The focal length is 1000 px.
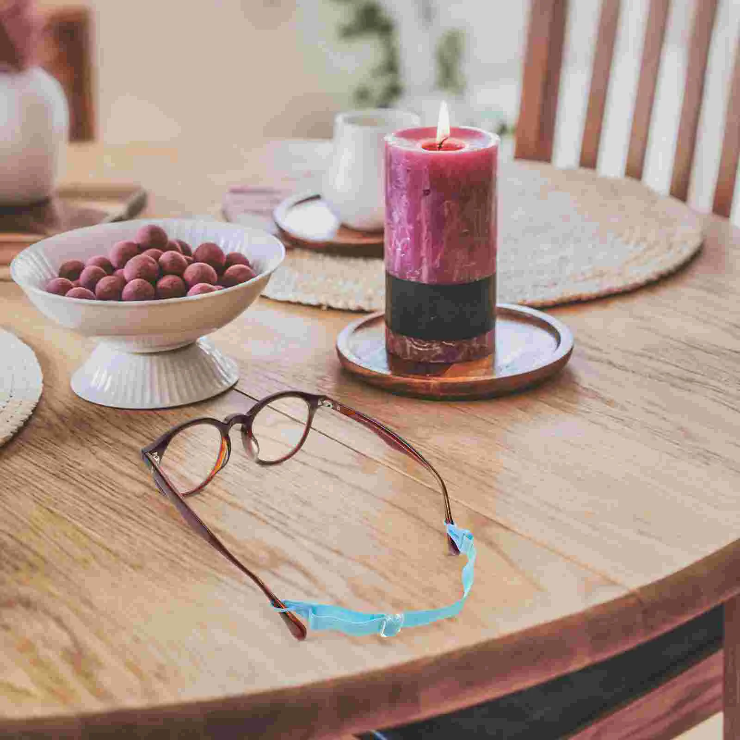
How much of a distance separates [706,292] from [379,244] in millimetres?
351

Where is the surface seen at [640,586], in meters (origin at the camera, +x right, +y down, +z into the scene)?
(0.15, 0.12, 0.56)

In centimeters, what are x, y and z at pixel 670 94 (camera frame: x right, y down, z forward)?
(106, -97, 351)

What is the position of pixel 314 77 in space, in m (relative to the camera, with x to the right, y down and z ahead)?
(-0.21, -1.10, 3.77)

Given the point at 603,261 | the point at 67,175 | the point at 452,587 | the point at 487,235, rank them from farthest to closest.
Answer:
the point at 67,175
the point at 603,261
the point at 487,235
the point at 452,587

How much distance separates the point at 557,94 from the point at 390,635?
49.6 inches

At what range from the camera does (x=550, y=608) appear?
545 millimetres

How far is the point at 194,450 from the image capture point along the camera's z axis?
0.73 m

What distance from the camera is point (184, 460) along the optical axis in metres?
0.71

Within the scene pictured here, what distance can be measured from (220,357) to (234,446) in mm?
128

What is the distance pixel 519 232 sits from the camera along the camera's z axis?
118 centimetres

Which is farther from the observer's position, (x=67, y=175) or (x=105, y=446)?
(x=67, y=175)

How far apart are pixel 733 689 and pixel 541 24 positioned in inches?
42.7

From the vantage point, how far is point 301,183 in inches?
53.7

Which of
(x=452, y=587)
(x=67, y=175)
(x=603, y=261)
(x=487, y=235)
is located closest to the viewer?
(x=452, y=587)

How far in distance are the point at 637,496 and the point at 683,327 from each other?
0.32m

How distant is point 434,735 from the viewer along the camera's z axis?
32.9 inches

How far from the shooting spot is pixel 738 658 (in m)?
0.83

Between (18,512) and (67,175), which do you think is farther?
(67,175)

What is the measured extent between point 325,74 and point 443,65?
0.48m

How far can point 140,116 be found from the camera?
353 centimetres

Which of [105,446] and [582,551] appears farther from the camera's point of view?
[105,446]

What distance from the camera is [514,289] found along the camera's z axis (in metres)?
1.00
